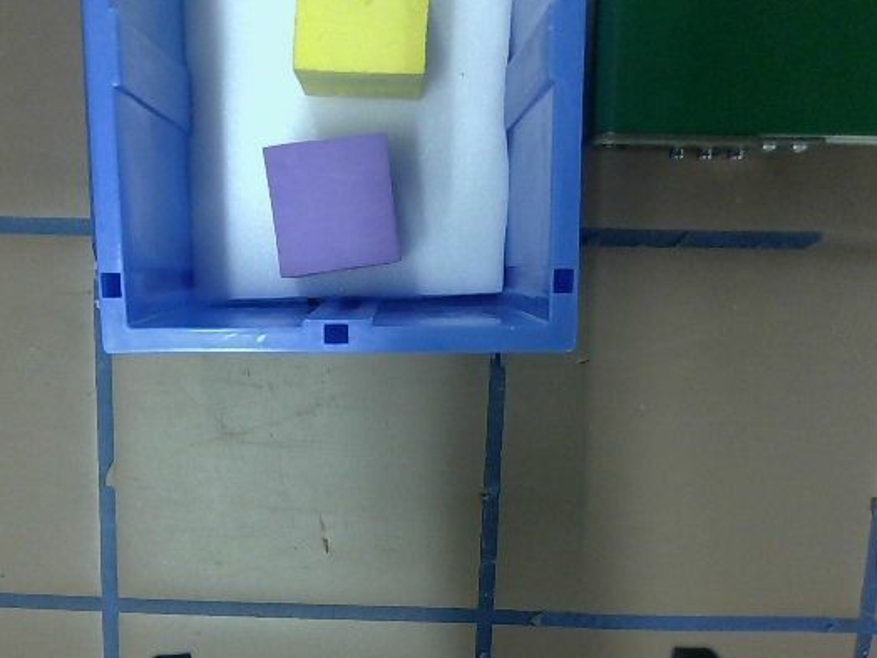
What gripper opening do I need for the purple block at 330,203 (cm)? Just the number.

5.7

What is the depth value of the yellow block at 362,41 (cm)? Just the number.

35.0

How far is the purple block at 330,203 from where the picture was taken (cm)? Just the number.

36.4

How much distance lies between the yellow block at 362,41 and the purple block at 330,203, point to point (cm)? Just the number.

7.3

